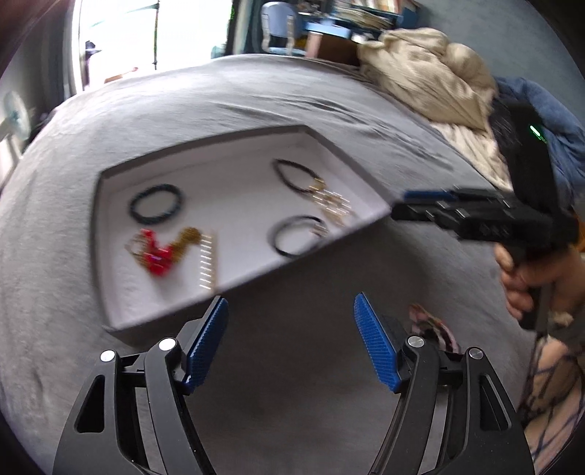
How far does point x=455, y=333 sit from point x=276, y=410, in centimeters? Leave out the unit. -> 19.5
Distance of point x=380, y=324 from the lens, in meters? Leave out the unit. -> 0.085
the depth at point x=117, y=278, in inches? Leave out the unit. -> 5.8
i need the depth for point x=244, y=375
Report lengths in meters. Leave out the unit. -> 0.132
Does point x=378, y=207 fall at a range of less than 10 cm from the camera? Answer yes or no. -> No.
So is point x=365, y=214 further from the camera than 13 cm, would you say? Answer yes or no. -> Yes.
